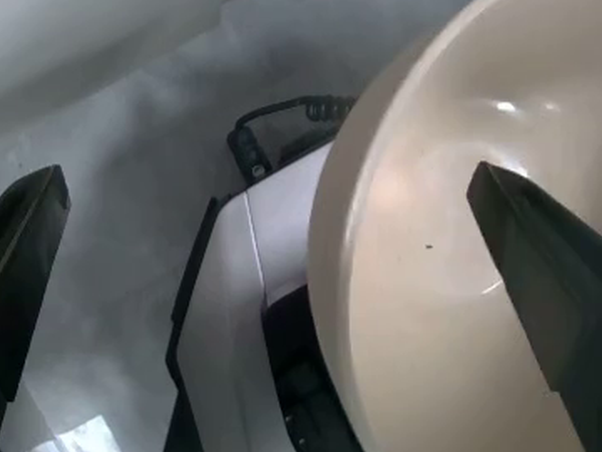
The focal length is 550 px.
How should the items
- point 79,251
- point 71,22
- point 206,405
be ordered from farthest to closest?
point 79,251
point 206,405
point 71,22

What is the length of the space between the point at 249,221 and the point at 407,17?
0.417 m

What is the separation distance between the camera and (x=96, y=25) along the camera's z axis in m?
0.389

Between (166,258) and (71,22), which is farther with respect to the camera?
(166,258)

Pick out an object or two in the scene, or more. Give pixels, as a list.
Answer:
- bowl (450, 171)

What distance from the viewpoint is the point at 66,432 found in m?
0.716

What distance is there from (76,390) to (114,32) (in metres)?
0.500

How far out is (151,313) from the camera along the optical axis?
2.371 feet

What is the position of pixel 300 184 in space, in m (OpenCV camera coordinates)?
(-0.002, -0.036, 0.486)

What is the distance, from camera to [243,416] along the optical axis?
0.496m

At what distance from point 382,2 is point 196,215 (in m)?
0.373

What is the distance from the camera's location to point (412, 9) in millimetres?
738

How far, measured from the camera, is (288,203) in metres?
0.485

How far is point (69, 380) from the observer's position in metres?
0.710

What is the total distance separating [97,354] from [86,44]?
446 mm

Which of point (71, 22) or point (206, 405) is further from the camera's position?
point (206, 405)

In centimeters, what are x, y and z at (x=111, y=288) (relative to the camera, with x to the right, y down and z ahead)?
(-25.3, 8.4, 70.7)

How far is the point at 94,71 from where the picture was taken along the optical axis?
0.505 m
